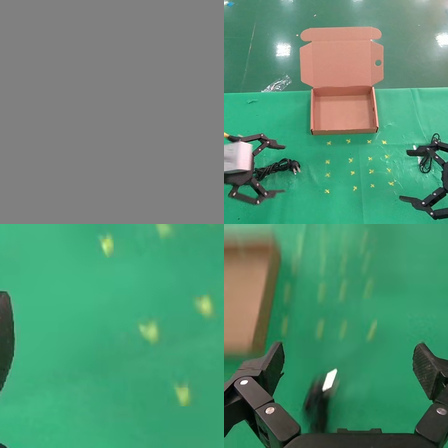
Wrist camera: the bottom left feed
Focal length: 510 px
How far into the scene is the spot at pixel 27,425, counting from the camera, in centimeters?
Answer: About 38 centimeters from the camera.
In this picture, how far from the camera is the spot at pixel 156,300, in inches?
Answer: 16 inches from the camera.
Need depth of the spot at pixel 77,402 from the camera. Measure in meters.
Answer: Around 0.38 meters.
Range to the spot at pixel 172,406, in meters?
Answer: Roughly 0.38 meters.
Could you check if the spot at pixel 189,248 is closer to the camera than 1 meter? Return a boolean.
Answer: True
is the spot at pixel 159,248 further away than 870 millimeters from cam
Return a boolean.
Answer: False
